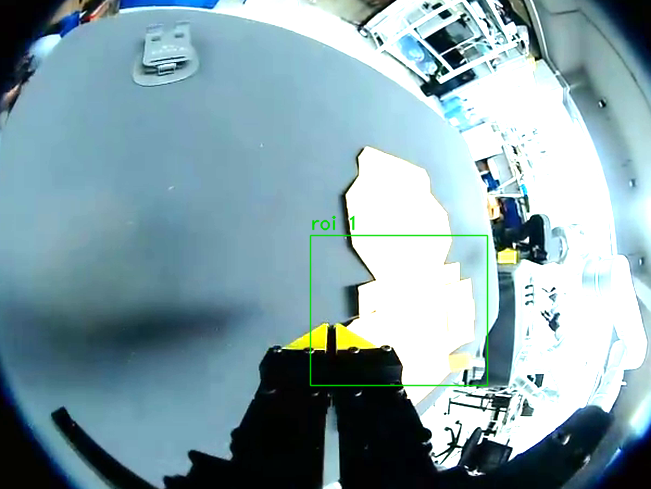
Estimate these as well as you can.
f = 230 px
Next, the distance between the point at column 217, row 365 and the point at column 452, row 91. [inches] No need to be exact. 162 in
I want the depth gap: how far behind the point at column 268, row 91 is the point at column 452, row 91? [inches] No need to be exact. 95 in
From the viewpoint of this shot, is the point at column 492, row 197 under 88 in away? No
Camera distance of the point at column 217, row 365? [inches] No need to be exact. 6 in
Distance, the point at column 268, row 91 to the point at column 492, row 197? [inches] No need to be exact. 162 in
